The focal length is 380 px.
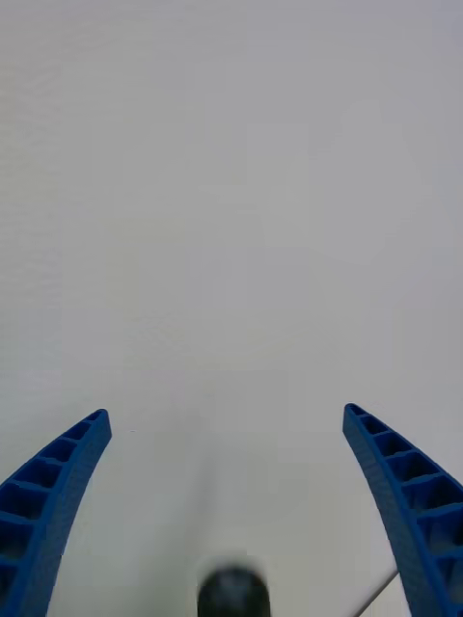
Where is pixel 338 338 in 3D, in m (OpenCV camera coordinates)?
(0.088, 0.023, 0.311)

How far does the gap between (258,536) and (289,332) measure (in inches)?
6.45

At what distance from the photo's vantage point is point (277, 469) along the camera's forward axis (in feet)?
0.968

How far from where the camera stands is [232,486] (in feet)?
0.903

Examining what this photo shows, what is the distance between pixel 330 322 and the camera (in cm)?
30.4

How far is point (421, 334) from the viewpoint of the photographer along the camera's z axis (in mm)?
375

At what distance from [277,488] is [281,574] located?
8.8 cm

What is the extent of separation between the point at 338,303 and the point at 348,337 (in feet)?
0.108

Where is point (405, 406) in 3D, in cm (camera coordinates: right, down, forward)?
(17.8, 9.7, 38.2)

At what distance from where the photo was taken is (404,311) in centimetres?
35.3

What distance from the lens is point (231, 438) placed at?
0.879ft

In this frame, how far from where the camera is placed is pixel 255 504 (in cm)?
28.9

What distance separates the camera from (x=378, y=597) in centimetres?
45.7

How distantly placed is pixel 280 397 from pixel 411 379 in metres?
0.170

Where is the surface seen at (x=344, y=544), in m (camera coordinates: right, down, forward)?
(0.113, 0.231, 0.371)

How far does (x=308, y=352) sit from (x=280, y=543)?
0.531 ft

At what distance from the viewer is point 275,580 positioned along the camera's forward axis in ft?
1.045

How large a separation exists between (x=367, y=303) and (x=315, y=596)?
0.948ft
